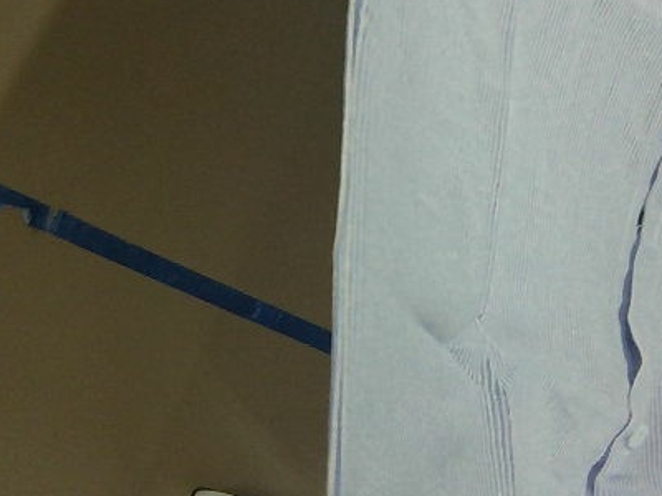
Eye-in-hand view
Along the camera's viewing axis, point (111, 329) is 31.4 centimetres out.
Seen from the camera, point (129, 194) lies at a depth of 30.9 centimetres.
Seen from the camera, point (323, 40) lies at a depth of 32.5 centimetres.
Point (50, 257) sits 29.8 centimetres from the camera.
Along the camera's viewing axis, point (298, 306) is 34.8 centimetres out.
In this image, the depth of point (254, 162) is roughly 32.7 centimetres.
